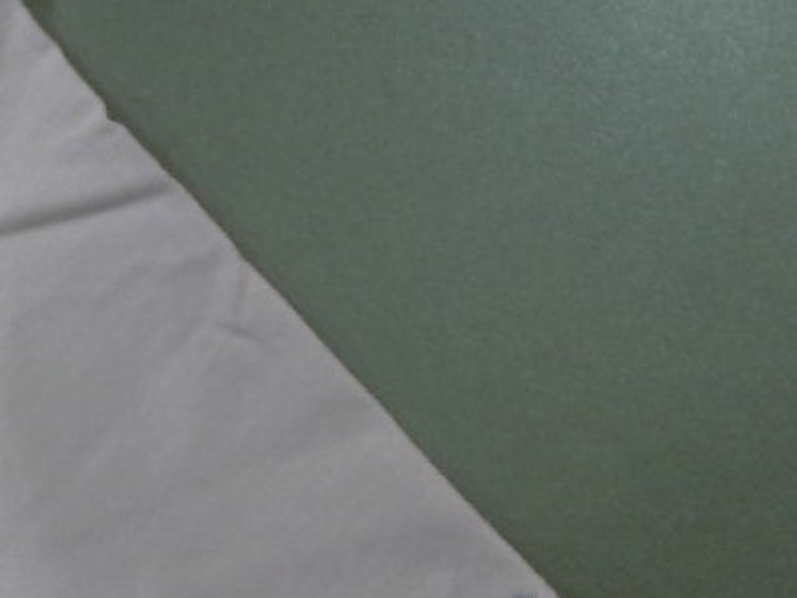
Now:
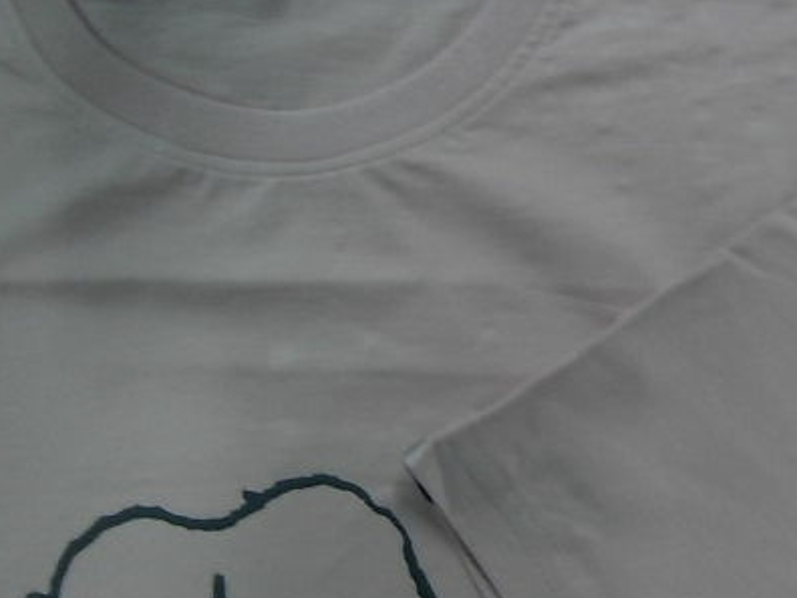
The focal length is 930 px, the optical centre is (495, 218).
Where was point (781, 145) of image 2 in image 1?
out of view
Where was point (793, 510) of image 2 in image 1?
out of view
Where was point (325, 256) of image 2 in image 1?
out of view
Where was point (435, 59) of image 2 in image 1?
out of view
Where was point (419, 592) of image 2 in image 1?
out of view
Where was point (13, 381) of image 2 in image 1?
out of view
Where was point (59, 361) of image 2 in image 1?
out of view
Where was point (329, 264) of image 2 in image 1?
out of view
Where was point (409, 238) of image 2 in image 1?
out of view
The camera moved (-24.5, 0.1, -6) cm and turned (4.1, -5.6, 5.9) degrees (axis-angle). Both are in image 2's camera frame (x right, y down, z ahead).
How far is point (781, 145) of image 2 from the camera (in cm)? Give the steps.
In image 1: out of view, so can't triangulate
Depth ≈ 25.4 cm
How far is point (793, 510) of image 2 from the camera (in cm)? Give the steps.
In image 1: out of view, so can't triangulate
Depth ≈ 23.4 cm
